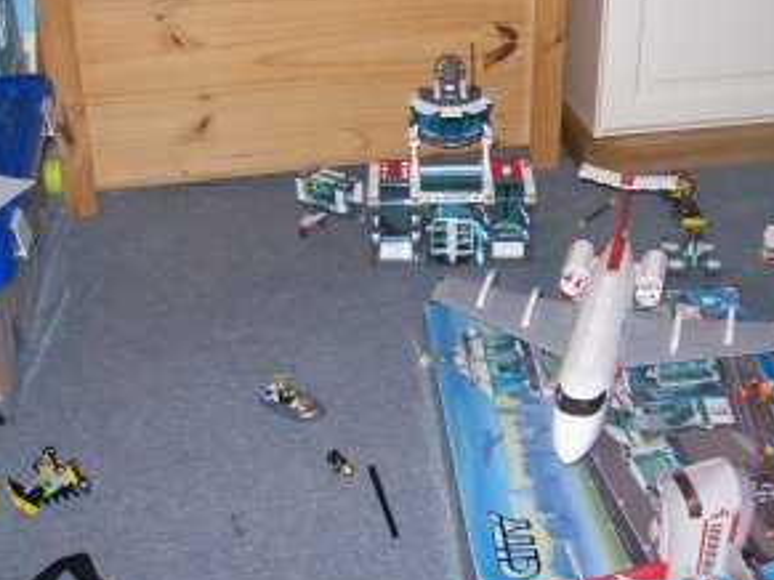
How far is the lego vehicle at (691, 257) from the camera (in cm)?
188.1
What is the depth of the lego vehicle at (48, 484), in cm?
150.2
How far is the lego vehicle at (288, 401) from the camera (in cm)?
162.3
